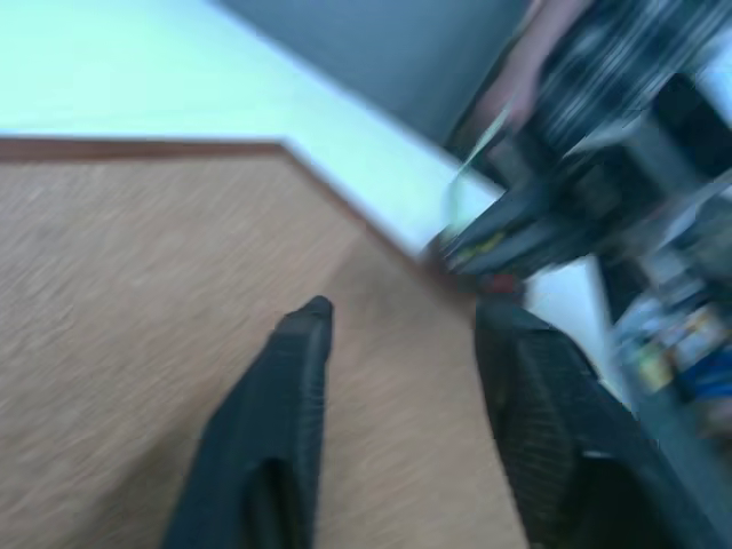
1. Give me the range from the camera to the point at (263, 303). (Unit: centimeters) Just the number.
21.0
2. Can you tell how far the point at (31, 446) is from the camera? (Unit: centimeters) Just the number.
11.8
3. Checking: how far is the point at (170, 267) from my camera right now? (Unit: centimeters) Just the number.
19.6
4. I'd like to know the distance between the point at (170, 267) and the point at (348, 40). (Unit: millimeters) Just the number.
843
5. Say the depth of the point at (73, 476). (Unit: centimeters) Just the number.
11.8
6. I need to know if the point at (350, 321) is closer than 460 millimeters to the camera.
Yes
